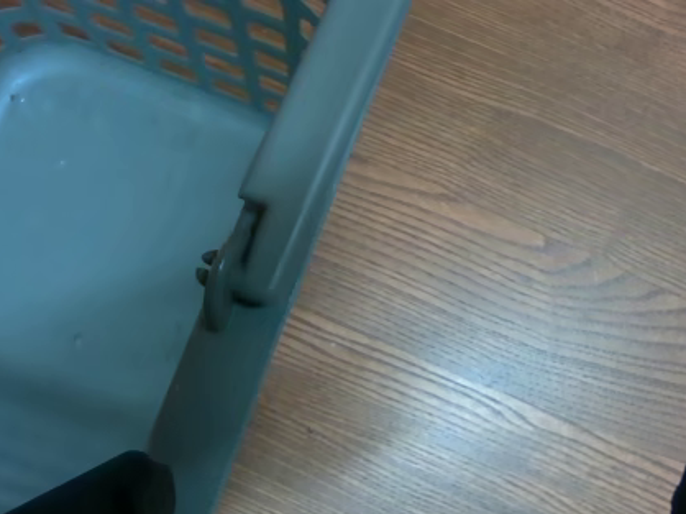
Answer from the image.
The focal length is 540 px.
The Euclidean distance from the gripper fingertips to the grey basket located at (x=54, y=247) is 14.4 inches.
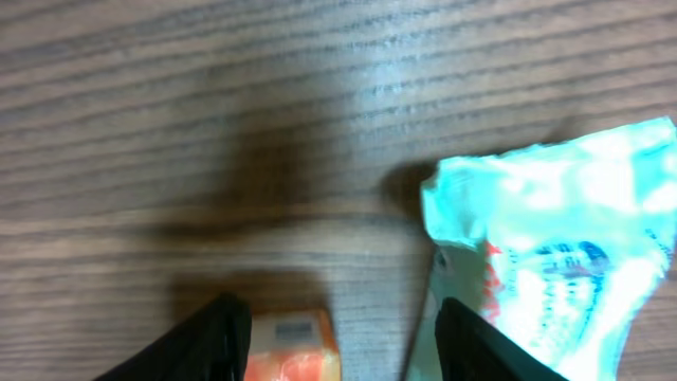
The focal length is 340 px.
The Euclidean distance from the gripper fingertips to the orange box located at (x=291, y=344) is 0.9 inches.
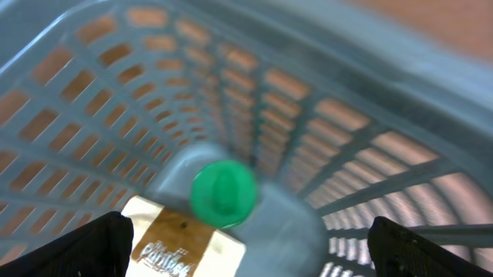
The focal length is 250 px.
The Euclidean distance from the gripper fingertips to the round green cap located at (x=223, y=191) is 6.3 inches.
